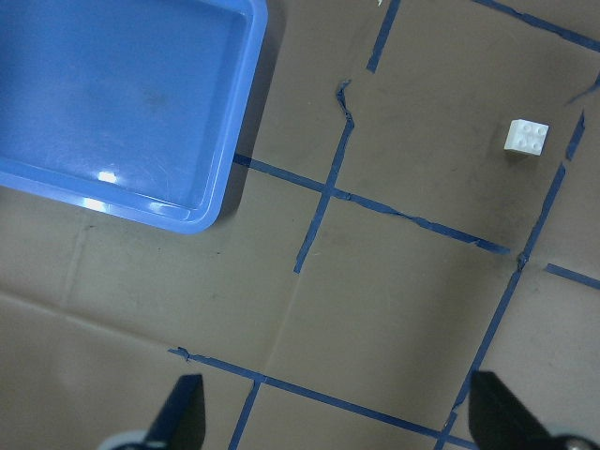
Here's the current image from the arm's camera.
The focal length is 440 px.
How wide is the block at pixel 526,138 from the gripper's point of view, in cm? About 3.6 cm.
